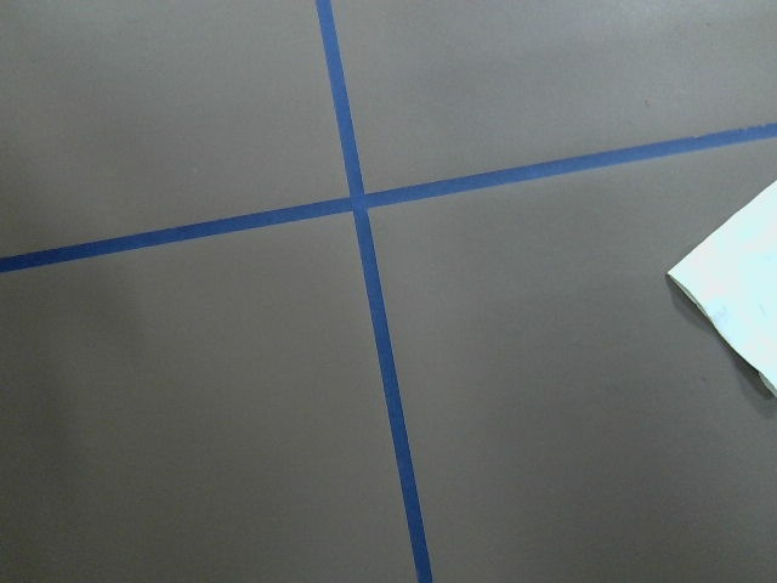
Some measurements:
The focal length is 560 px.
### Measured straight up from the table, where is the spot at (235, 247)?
0.000 meters

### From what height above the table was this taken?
0.381 meters

